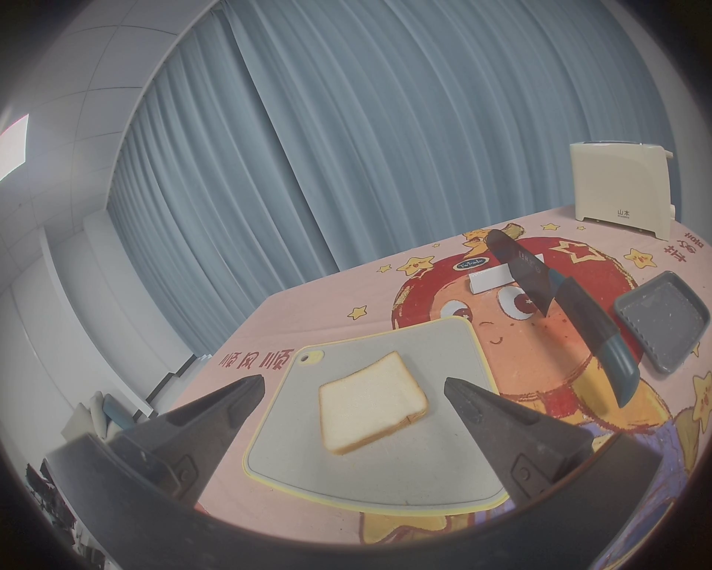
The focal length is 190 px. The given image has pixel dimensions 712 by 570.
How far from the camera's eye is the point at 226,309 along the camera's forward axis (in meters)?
1.575

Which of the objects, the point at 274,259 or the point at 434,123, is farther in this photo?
the point at 274,259

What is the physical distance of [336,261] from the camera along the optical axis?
3.449 feet

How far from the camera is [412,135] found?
702 millimetres

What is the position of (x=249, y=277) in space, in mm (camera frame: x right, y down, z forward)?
(-797, -56, 1333)

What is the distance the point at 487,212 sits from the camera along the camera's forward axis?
30.79 inches

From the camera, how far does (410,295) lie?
0.312 meters

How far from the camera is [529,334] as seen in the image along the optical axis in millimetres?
153

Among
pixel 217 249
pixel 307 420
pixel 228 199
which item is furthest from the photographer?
pixel 217 249

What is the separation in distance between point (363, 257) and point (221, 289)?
4.204 feet

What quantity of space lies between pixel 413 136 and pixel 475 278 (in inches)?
31.64

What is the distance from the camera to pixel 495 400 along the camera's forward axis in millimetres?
61

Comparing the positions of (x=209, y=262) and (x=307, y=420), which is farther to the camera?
(x=209, y=262)

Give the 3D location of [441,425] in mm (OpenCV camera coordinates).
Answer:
(69, 113, 127)

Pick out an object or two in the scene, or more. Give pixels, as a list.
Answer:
- knife (564, 303)

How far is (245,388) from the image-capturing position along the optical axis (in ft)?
0.249

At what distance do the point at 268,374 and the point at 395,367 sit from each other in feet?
0.715

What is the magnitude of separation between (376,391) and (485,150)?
1.037 m
